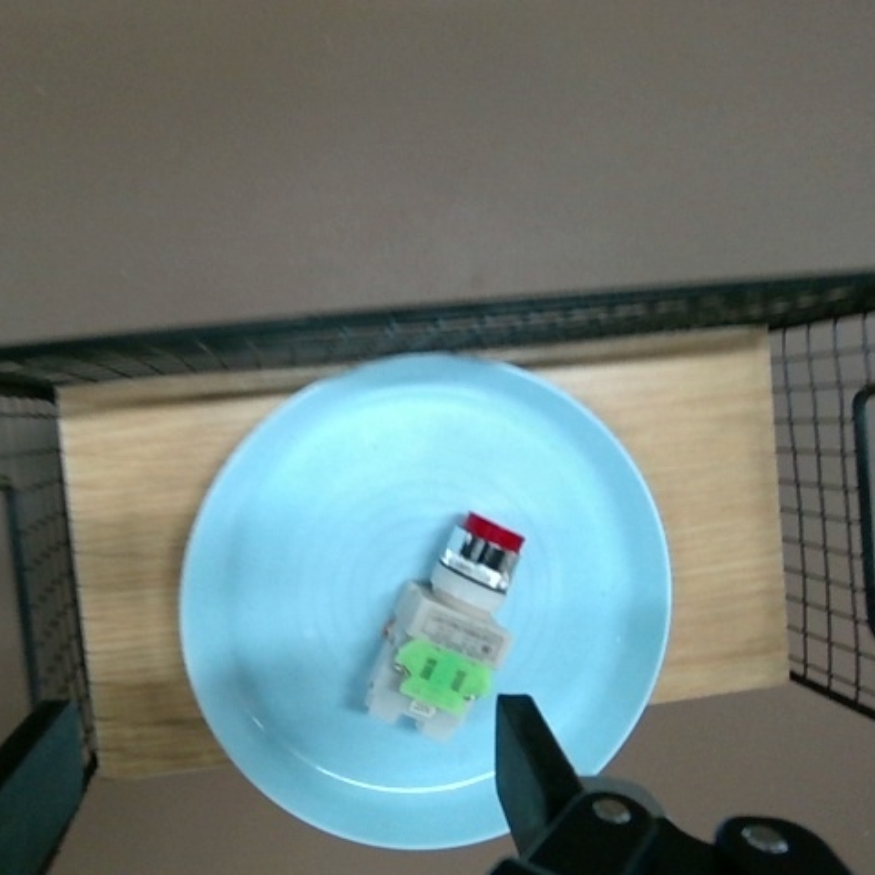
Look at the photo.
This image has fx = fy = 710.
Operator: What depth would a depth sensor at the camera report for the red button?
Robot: 24.7 centimetres.
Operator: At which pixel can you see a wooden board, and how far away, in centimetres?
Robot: (130, 547), 26.6 centimetres
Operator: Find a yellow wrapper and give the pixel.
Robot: No yellow wrapper visible.
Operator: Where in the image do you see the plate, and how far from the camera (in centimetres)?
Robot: (294, 602), 27.2 centimetres
